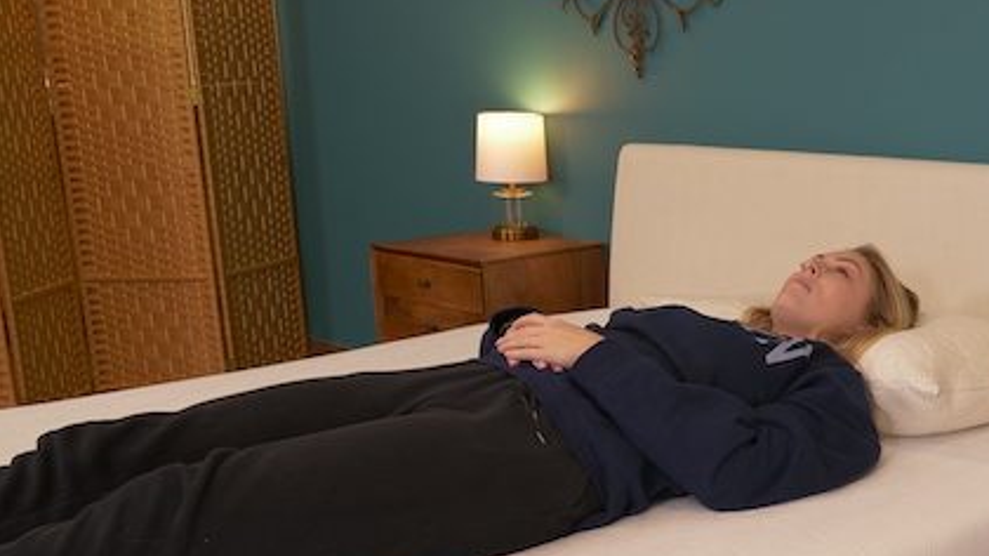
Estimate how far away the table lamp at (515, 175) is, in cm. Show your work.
Edges: (511, 110), (511, 241)
Real size ≈ 35.8 cm
Apparent size = 241 - 110 = 131 px
Focal length ≈ 1260 px
Distance from the camera = focal length · real size / apparent size = 1260 · 35.8 / 131 = 344.3 cm
